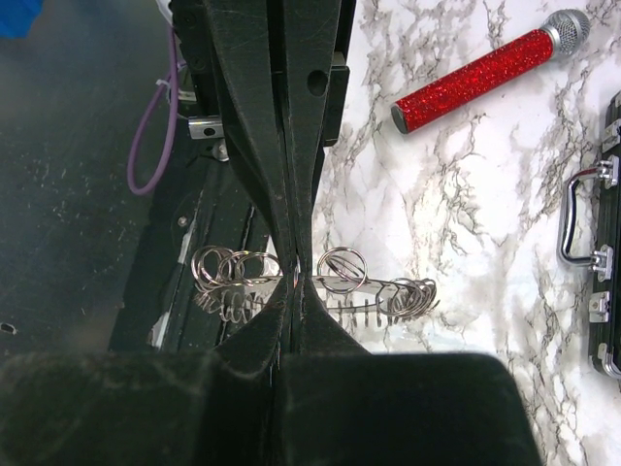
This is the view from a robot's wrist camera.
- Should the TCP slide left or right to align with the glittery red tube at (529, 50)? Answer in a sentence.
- The side of the gripper that the glittery red tube is on is the right.
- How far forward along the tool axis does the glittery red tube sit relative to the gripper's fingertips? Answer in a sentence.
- The axial distance from the jaws to the glittery red tube is 0.340 m.
